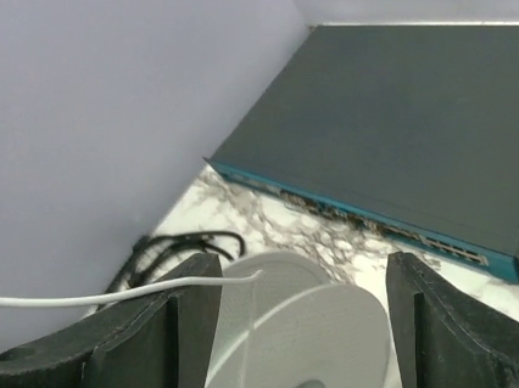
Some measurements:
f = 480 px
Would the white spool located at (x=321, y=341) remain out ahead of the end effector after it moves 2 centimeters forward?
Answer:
Yes.
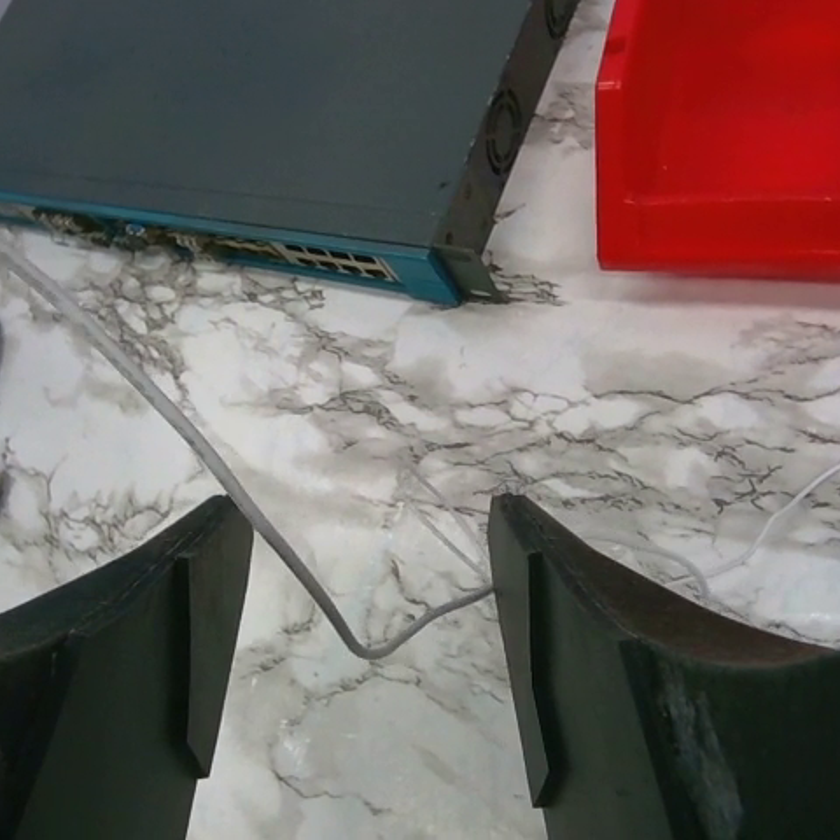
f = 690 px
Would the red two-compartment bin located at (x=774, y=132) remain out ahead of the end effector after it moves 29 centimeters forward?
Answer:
No.
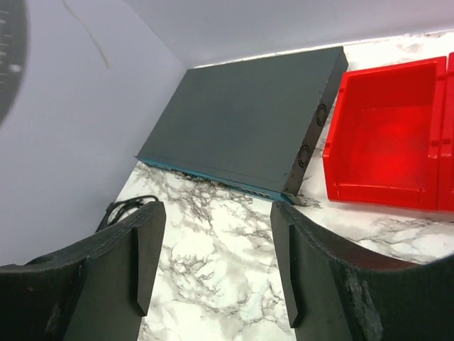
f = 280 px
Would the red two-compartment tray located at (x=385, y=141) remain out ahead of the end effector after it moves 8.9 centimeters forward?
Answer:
Yes.
